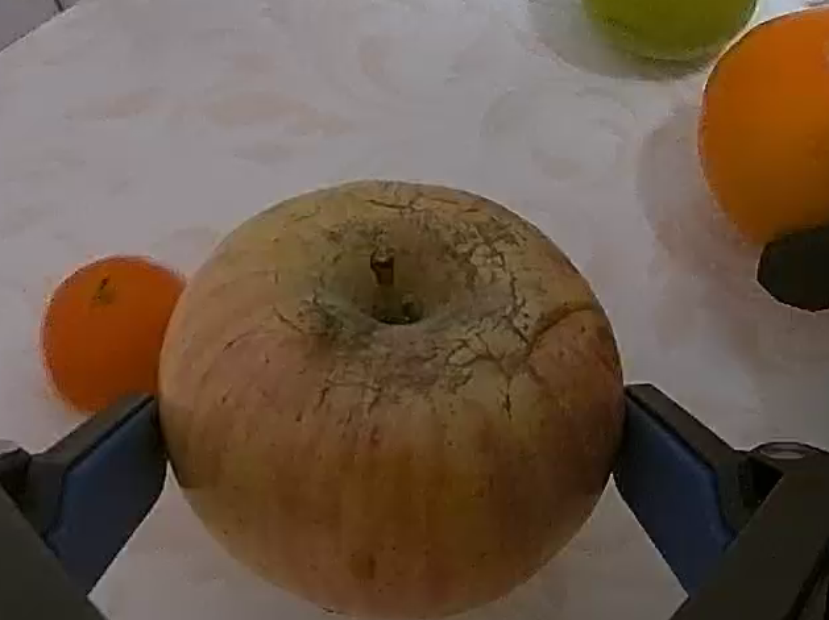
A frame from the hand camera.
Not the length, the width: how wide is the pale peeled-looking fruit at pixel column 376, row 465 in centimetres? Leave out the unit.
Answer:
6.4
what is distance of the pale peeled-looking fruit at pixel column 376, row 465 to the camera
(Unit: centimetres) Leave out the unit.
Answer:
11.9
